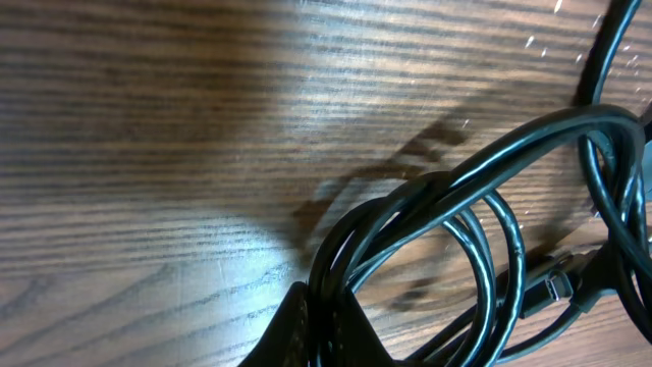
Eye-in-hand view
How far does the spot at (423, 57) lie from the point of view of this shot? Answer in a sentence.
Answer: By my estimate, the spot at (423, 57) is 8.7 cm from the camera.
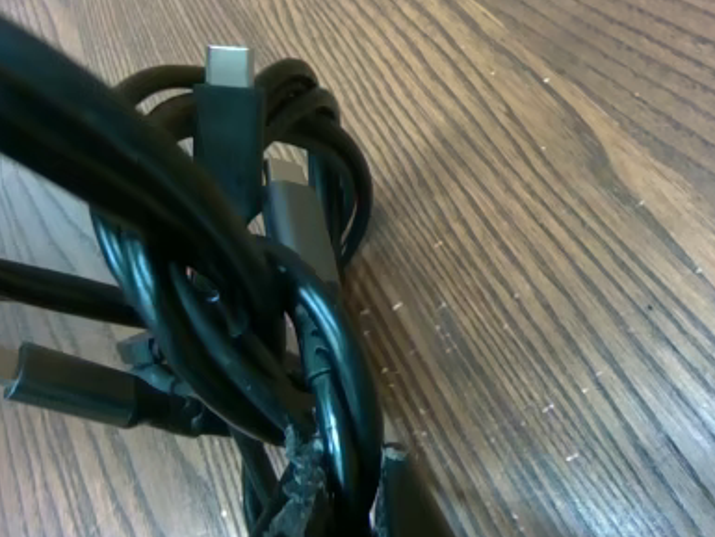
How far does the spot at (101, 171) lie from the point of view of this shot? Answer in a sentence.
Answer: By my estimate, the spot at (101, 171) is 7.0 cm from the camera.
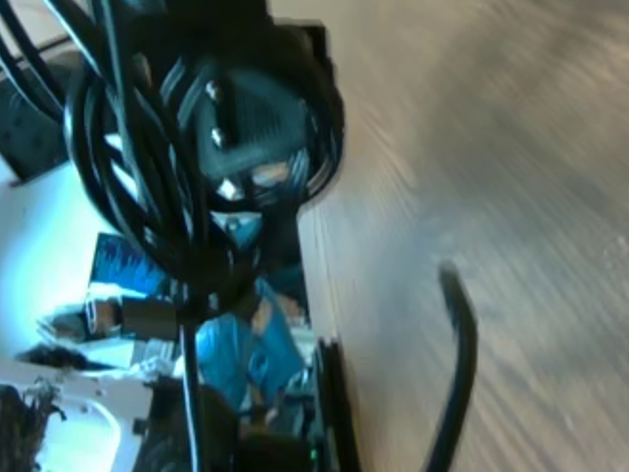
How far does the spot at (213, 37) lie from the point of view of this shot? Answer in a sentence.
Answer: By my estimate, the spot at (213, 37) is 24.9 cm from the camera.
